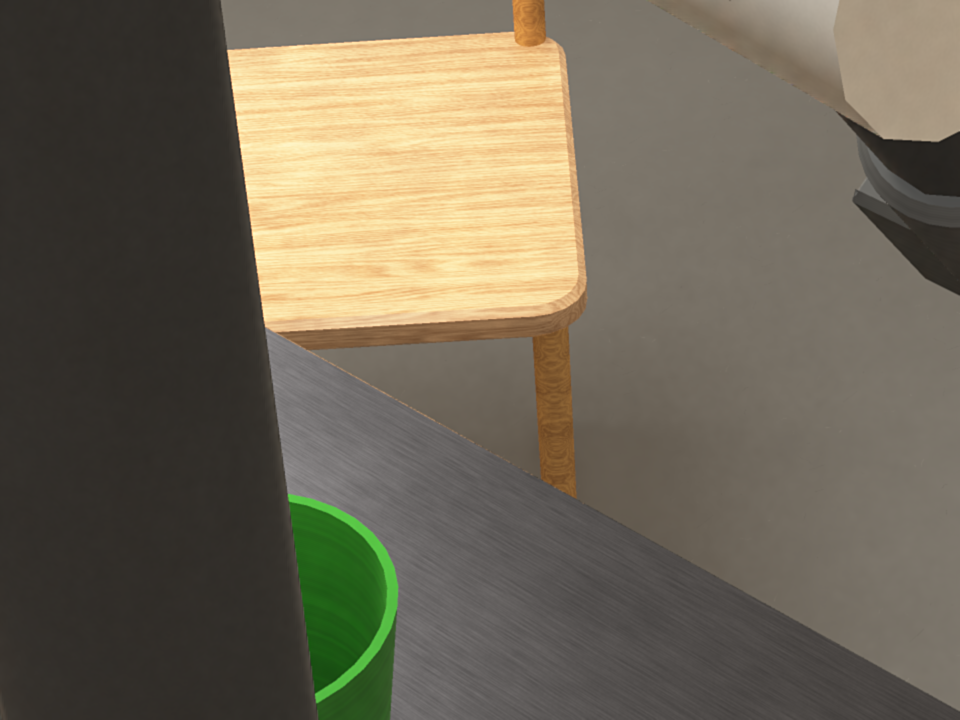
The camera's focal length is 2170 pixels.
Given the spot at (334, 644) and the spot at (633, 286), return the one farther from the camera. Answer: The spot at (633, 286).
Which is closest to the camera between the spot at (320, 618) and the spot at (215, 623)? Answer: The spot at (215, 623).
At what distance from the camera does the spot at (921, 455) appear? [centimeters] Answer: Around 215.6cm.
Work out how far the spot at (344, 516) is from the camera's viewpoint. [centimeters] Answer: Around 61.3cm.
What's the z-distance of the spot at (589, 410) from the camera? [centimeters] Answer: Around 224.3cm.
